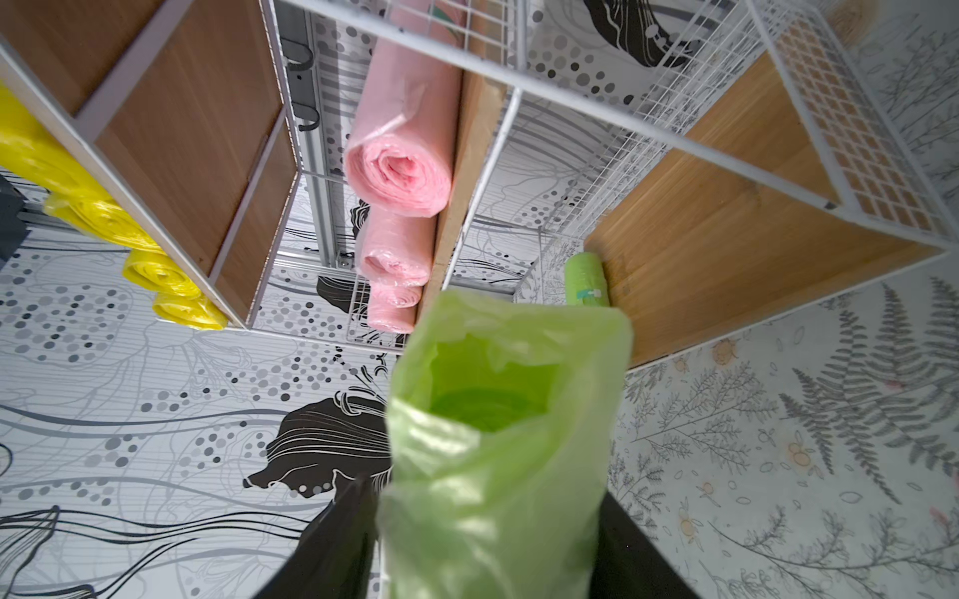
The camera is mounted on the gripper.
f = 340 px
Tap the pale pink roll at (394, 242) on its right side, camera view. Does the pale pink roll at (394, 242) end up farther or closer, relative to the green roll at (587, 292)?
Farther.
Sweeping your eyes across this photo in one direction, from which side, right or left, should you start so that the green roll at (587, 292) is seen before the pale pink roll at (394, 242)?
Right.
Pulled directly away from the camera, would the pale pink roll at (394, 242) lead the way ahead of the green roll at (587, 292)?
No.
